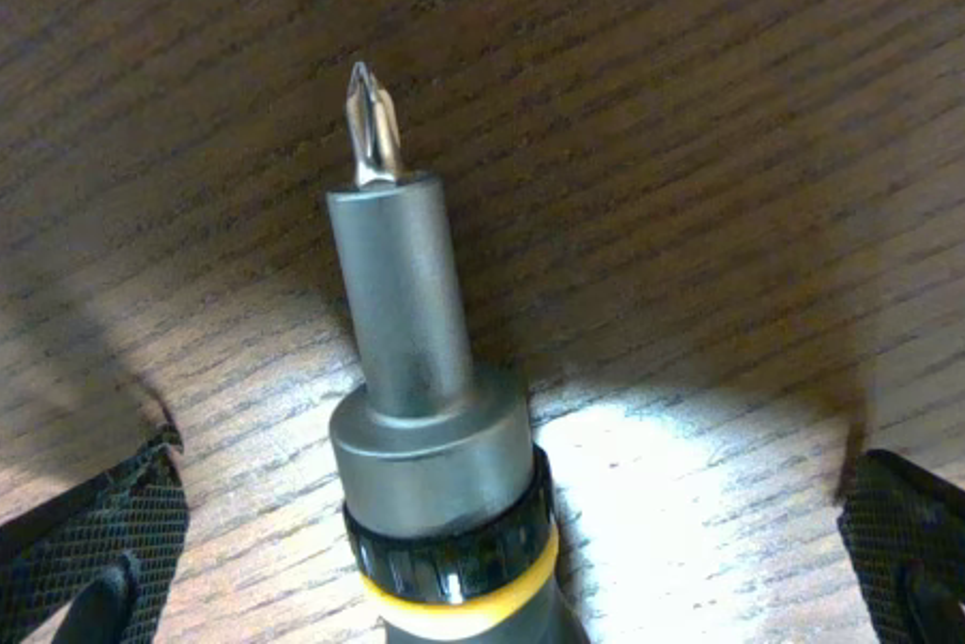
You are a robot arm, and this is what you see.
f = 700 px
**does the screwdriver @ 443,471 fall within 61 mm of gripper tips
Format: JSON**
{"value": true}

